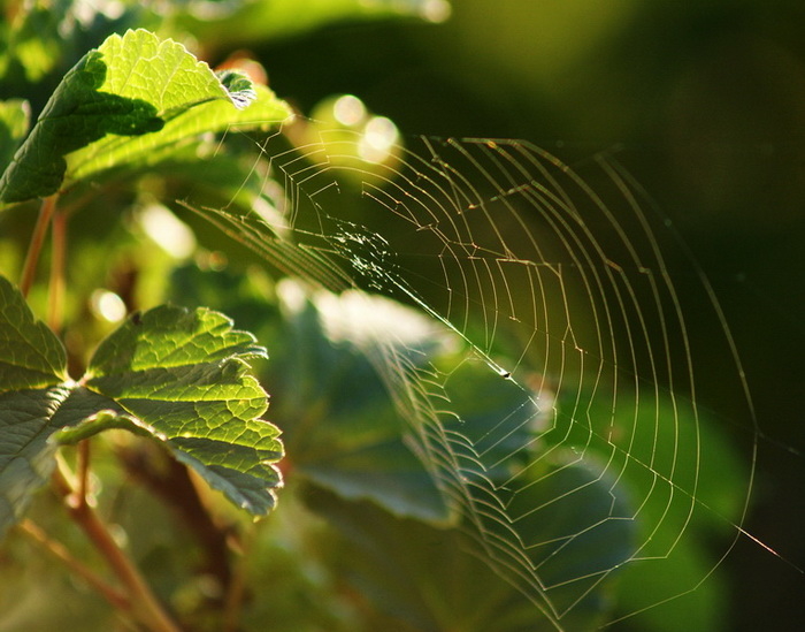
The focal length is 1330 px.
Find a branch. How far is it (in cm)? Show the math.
Location: (75, 564)
Edge pixels: (21, 522), (129, 608)
Size in the image = sqrt((129 - 21)^2 + (608 - 522)^2) = 138 px
True size: about 2.8 cm
Depth = focal length * true size / size in the image = 1330 * 2.8 / 138 = 27.0 cm
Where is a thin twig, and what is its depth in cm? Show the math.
Location: (58, 272)
Edge pixels: (54, 330), (60, 211)
Size in the image = sqrt((60 - 54)^2 + (330 - 211)^2) = 119 px
True size: about 2.5 cm
Depth = focal length * true size / size in the image = 1330 * 2.5 / 119 = 27.9 cm
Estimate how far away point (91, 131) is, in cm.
21.8
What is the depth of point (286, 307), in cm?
31.4
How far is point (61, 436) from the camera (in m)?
0.211
